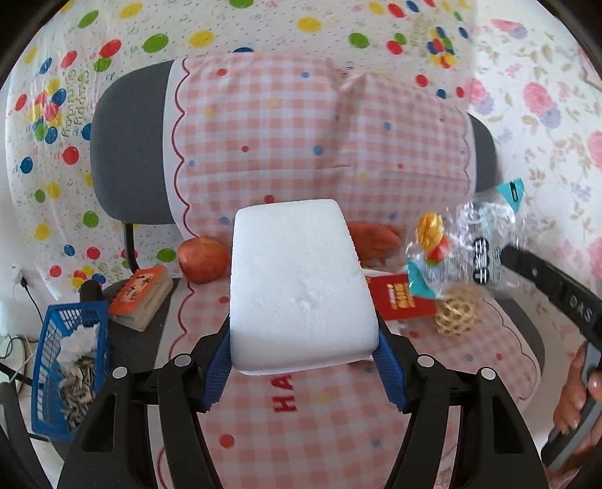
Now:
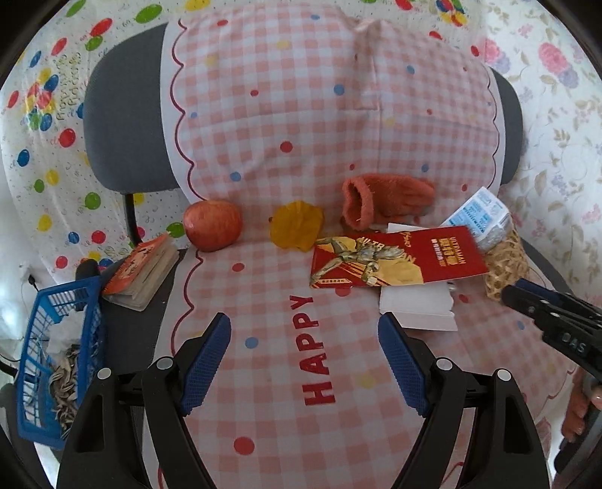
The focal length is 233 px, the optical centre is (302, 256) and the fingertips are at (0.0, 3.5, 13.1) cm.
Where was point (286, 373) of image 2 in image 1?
[261, 387]
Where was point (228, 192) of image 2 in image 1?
[217, 232]
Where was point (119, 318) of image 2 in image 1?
[123, 336]
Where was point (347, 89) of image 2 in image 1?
[326, 149]
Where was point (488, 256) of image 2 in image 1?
[439, 299]
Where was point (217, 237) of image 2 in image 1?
[207, 273]
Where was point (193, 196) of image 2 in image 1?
[187, 233]
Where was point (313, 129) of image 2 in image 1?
[293, 185]
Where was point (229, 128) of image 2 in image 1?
[222, 178]
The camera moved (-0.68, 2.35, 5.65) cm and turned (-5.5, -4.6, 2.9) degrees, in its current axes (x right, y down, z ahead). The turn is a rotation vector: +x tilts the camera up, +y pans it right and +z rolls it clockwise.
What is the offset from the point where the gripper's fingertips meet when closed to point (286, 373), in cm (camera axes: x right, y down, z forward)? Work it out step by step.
Same point in image 1: (261, 387)
Lens distortion: too large to triangulate
Depth: about 16.9 cm
Right of the camera: about -1.3 cm
Down from the camera: about 9.3 cm
From the fingertips = (right, down, depth) - fingertips = (-1.3, 9.3, 16.9) - (0.0, 3.5, 13.1) = (-1.3, 5.8, 3.8) cm
Between the fingers? no
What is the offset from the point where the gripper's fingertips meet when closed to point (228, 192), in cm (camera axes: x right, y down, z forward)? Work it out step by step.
Same point in image 1: (217, 232)
Lens distortion: too large to triangulate
Depth: about 30.3 cm
Right of the camera: about -10.3 cm
Down from the camera: about -8.9 cm
From the fingertips = (right, down, depth) - fingertips = (-10.3, -8.9, 30.3) - (0.0, 3.5, 13.1) = (-10.3, -12.4, 17.2) cm
Between the fingers? no
